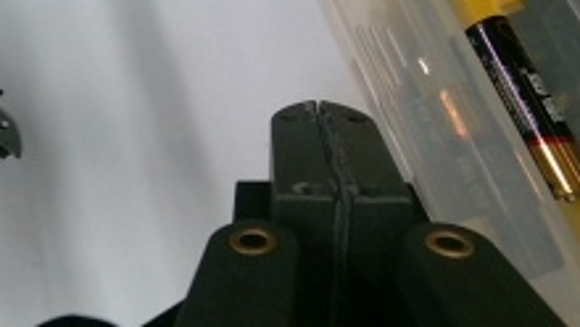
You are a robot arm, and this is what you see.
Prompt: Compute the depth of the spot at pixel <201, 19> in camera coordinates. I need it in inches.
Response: 11.8 in.

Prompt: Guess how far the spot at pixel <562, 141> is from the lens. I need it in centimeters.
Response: 16.0 cm.

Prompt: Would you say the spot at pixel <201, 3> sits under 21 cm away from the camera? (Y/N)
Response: N.

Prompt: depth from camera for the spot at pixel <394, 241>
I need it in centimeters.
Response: 8.5 cm.

